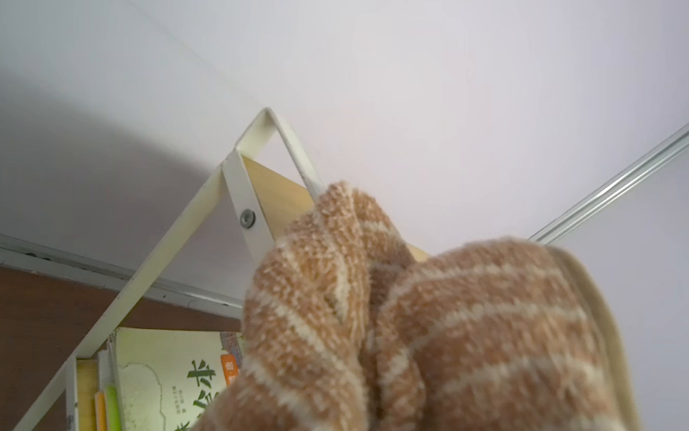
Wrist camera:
From the camera, how far is pixel (469, 36)?
Answer:
44 centimeters
From the camera, how far is pixel (136, 112)?
Answer:
37 centimeters
From the camera, how far is pixel (679, 212)?
Answer:
66 centimeters
From the camera, how far is pixel (515, 16)?
Answer:
45 centimeters
From the camera, how far is pixel (270, 367)?
Answer:
6 centimeters
From the camera, how far is pixel (507, 88)?
Answer:
52 centimeters
From where this photo was taken, how far away is pixel (523, 166)?
Answer:
66 centimeters
